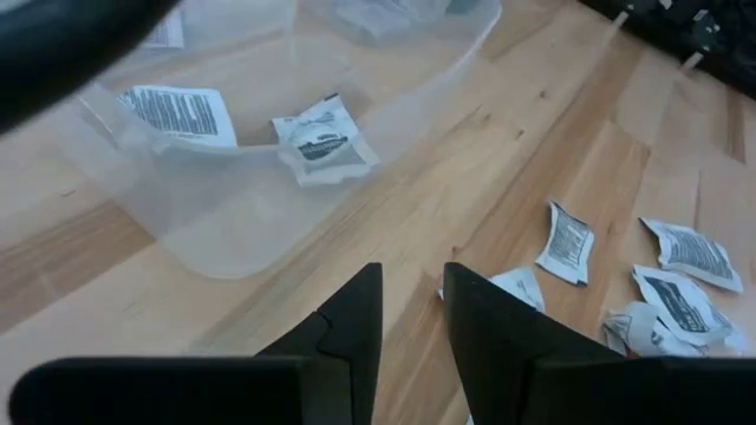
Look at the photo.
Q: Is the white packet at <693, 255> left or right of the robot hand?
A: right
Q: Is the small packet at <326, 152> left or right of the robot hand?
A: left
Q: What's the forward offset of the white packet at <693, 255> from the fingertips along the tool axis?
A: about 0.117 m
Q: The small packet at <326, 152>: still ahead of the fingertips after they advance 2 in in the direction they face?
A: yes
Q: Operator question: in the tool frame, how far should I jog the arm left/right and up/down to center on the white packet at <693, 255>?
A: 0.185 m to the right, then 0.048 m down
